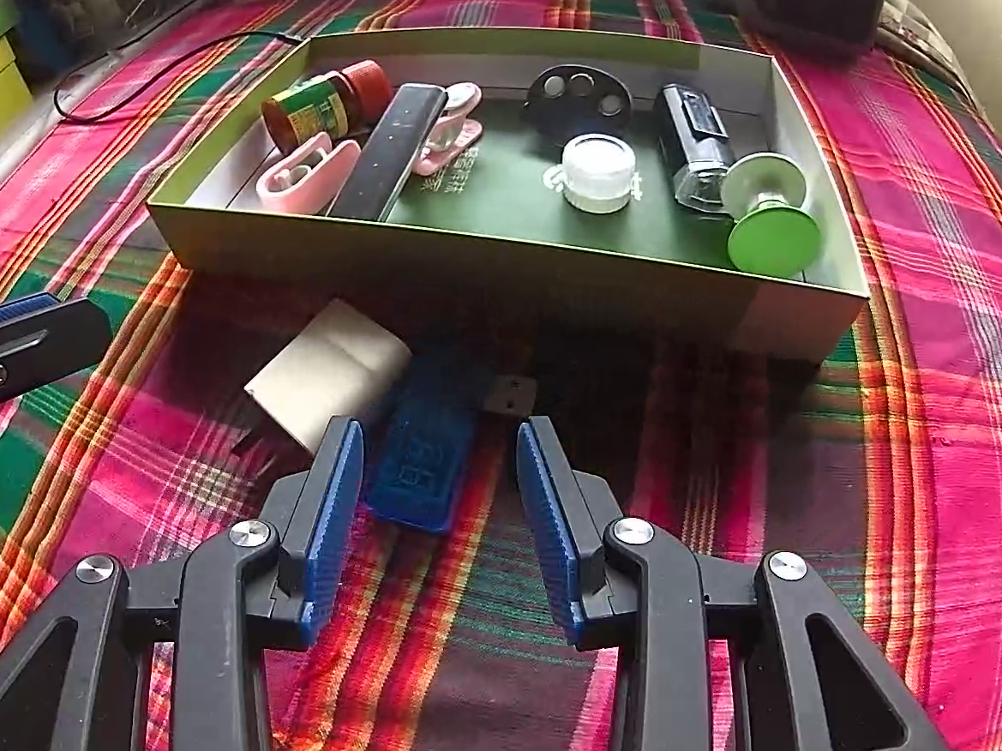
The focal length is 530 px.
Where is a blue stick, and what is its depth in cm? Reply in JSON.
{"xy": [426, 463], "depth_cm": 12.7}
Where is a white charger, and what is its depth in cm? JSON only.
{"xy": [327, 381], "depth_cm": 13.8}
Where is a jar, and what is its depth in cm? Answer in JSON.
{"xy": [323, 107], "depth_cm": 21.8}
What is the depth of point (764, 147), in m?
0.20
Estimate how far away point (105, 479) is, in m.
0.15
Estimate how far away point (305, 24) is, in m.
0.38
